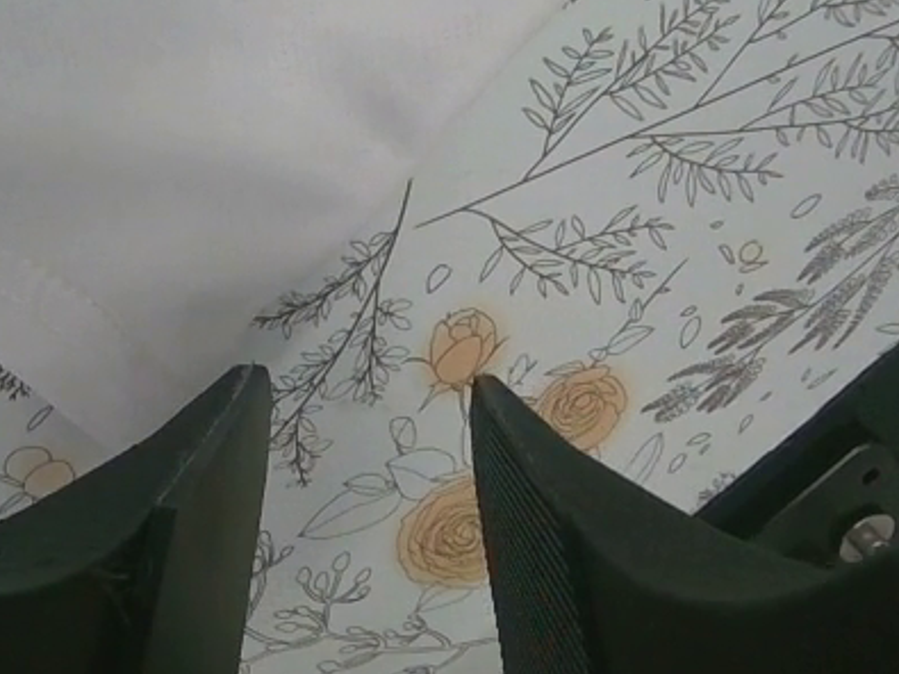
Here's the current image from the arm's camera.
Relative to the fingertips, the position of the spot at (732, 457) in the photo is lower.
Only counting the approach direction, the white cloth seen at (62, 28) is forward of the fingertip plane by 4.3 centimetres.
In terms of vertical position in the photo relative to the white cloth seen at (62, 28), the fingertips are further down.
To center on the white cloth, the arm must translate left.
